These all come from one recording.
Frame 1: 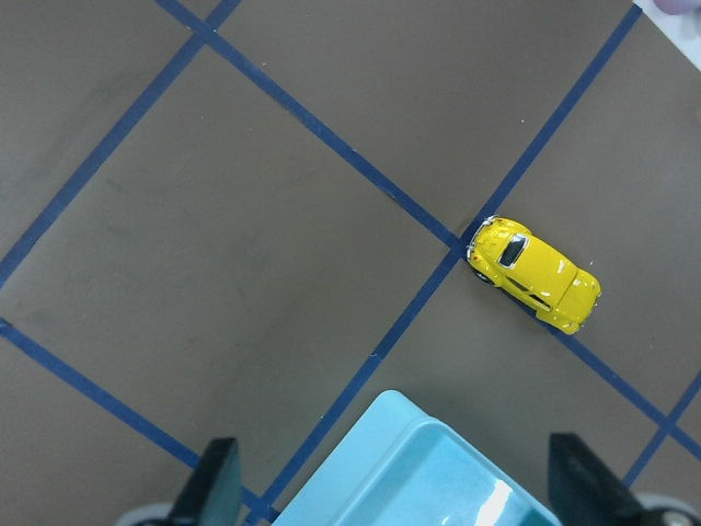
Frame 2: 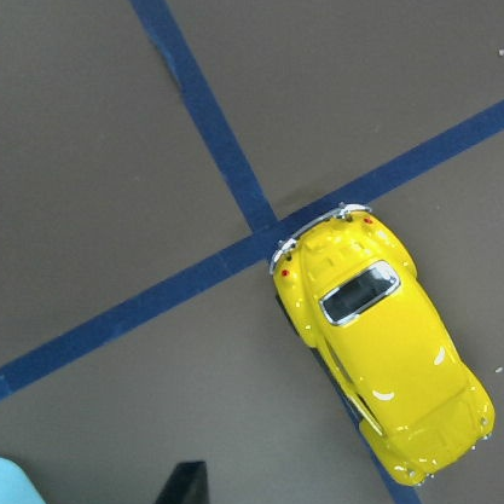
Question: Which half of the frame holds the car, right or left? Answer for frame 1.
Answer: Right.

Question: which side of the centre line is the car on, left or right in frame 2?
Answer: Right.

